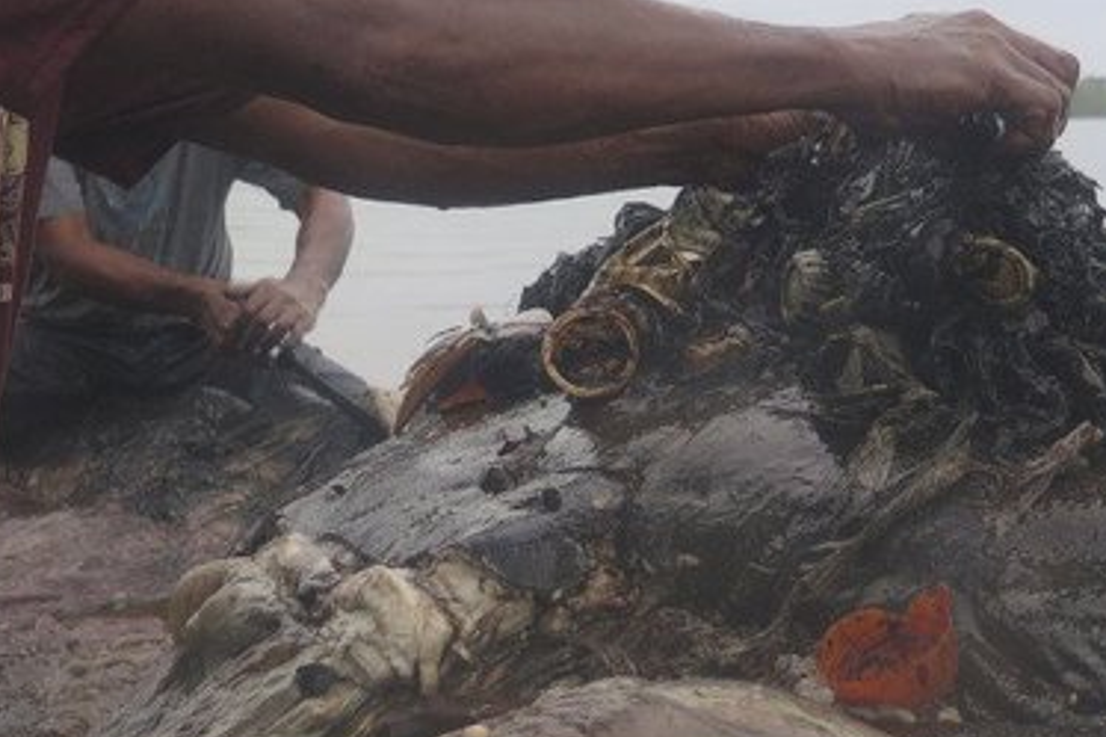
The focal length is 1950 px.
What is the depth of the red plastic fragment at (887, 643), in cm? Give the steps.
Edges: (815, 652), (959, 652)
True span ≈ 16.8 cm
Apparent span = 959 − 815 = 144 px
Distance = focal length × true span ÷ apparent span = 1950 × 16.8 ÷ 144 = 227.5 cm
